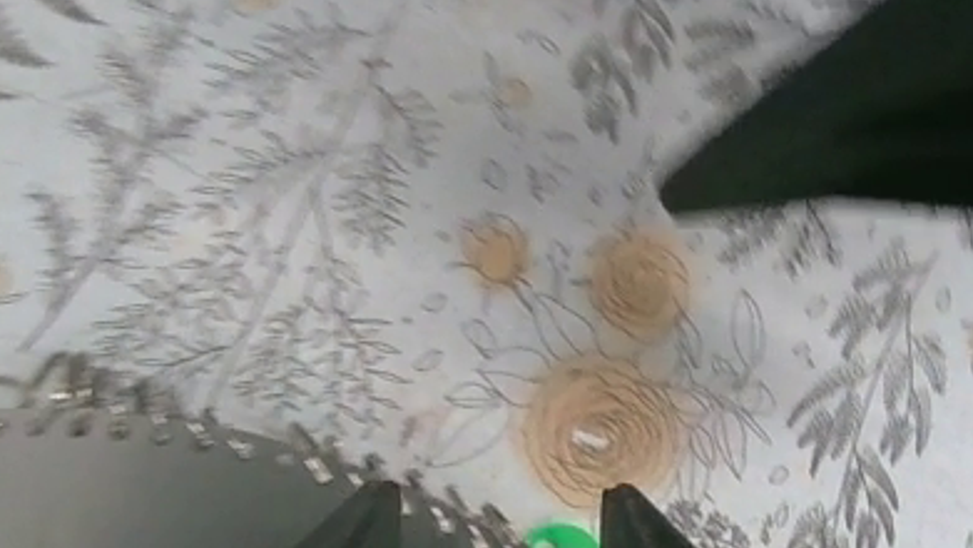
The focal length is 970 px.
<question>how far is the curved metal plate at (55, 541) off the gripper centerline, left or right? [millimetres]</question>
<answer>left by 104 mm</answer>
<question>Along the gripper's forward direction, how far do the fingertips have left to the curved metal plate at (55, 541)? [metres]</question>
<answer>0.034 m</answer>
